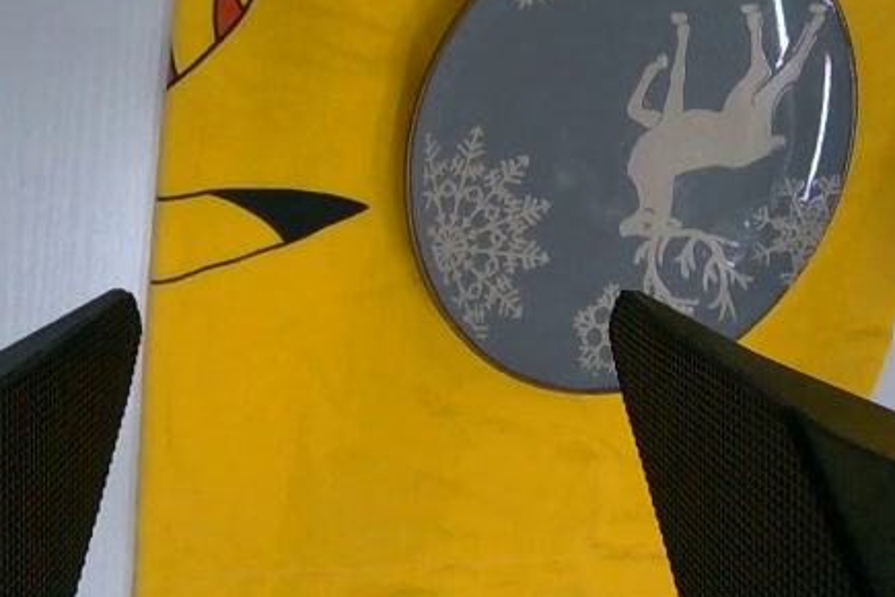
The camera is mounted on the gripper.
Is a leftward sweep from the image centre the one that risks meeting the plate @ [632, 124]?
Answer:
no
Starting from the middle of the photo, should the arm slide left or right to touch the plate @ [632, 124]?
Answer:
right
